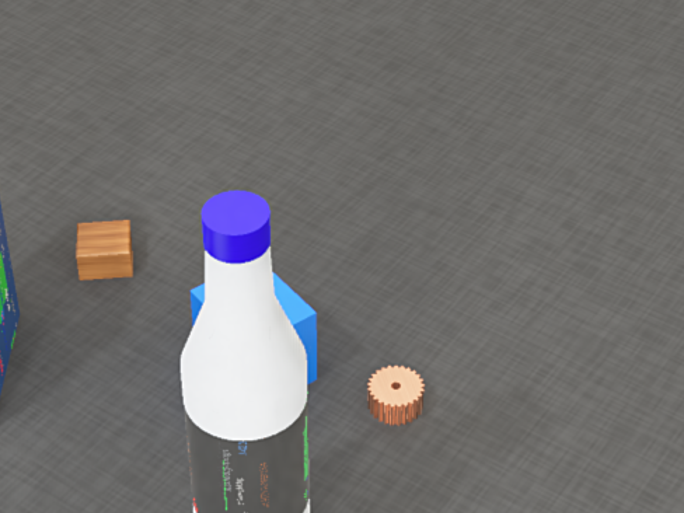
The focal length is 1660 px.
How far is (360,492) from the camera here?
2.991 feet

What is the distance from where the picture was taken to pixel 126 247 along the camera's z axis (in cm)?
102.8

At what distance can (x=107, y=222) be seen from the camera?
1.05m

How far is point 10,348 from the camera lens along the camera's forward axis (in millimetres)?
989

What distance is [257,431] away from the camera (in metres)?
0.78

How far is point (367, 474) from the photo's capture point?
3.023 ft

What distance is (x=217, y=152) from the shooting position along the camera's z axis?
113.2 centimetres

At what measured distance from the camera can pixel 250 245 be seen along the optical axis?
72.7 cm

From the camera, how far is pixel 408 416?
948 millimetres
